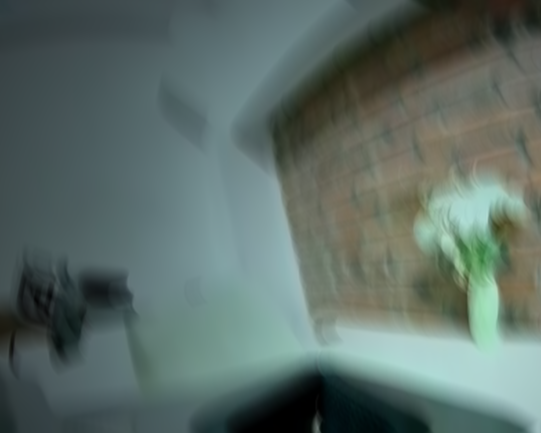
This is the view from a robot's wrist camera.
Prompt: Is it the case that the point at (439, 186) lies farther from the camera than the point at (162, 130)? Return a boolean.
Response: false

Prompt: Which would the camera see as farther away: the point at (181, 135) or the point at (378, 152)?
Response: the point at (181, 135)

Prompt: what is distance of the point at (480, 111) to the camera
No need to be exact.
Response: roughly 242 millimetres

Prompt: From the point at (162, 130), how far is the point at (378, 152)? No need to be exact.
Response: roughly 745 millimetres

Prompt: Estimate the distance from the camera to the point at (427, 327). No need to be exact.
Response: roughly 318 millimetres

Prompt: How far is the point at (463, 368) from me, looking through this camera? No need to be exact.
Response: roughly 167 millimetres

